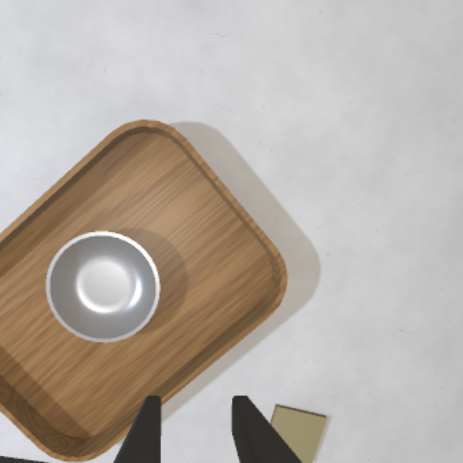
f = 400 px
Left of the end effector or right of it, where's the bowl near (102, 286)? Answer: The answer is left.
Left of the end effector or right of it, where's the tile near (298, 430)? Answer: The answer is right.
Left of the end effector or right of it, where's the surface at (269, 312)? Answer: The answer is right.
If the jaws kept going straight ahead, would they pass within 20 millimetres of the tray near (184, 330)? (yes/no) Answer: no
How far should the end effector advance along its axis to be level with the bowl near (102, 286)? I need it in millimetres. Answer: About 196 millimetres.
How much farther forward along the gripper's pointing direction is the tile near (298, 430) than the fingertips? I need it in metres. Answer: 0.197 metres along the approach axis.
